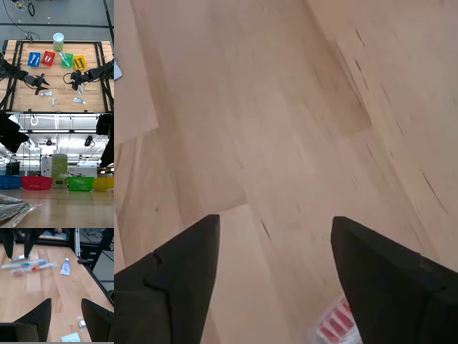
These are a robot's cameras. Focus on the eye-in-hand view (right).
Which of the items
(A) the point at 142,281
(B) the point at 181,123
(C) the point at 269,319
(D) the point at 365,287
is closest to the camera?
(A) the point at 142,281

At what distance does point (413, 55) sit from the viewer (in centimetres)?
21.8

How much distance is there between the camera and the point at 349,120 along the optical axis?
0.209 m

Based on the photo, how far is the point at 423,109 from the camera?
0.206m

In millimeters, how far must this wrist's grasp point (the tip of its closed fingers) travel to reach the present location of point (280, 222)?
85

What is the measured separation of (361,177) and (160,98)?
158mm

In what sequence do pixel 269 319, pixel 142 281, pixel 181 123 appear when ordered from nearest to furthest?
pixel 142 281, pixel 269 319, pixel 181 123

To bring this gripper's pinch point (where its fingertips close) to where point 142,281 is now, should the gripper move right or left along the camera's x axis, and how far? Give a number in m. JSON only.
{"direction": "left", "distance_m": 0.027}

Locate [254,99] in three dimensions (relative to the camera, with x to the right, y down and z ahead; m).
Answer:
(-0.023, -0.051, 0.221)

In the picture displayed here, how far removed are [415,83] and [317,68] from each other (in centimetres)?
6.5

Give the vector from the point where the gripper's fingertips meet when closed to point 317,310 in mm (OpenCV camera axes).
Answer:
(19, 59, 67)

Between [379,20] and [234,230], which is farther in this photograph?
[379,20]

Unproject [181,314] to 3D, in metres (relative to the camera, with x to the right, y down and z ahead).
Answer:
(-0.023, 0.031, 0.065)

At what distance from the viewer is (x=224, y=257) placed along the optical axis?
0.190 metres

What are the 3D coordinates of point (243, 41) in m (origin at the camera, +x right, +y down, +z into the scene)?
(-0.033, -0.100, 0.237)

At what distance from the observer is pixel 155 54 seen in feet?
0.798

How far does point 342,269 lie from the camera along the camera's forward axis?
99mm

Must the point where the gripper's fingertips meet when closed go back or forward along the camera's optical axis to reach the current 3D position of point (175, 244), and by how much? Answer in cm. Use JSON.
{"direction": "back", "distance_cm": 3.2}

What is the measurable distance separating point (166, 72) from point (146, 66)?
2.0cm

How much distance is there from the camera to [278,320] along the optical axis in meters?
0.177

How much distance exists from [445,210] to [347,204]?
0.176ft

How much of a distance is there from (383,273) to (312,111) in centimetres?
15.2

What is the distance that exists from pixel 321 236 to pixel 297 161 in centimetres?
5.0

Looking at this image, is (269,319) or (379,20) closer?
(269,319)

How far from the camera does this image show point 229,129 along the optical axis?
8.50 inches

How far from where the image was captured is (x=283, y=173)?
20.3 cm

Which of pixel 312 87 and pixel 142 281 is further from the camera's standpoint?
pixel 312 87
